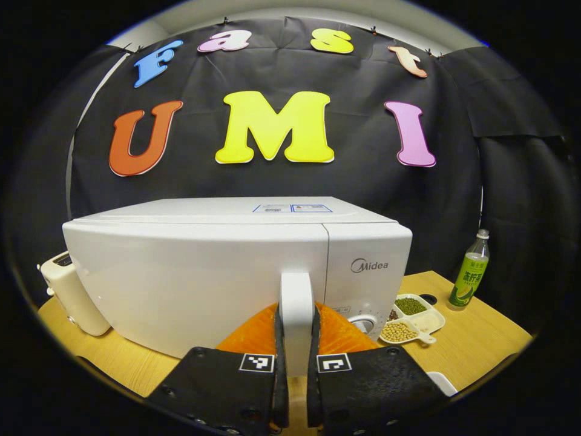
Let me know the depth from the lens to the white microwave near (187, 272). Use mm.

Approx. 140 mm

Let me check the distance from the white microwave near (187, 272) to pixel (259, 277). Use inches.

Approx. 2.5 in

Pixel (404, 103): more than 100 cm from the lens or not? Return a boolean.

False

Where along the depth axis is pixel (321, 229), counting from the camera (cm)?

Approx. 14.3 cm

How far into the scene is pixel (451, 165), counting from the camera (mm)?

Approx. 536 mm

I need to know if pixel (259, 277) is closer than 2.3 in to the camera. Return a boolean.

False

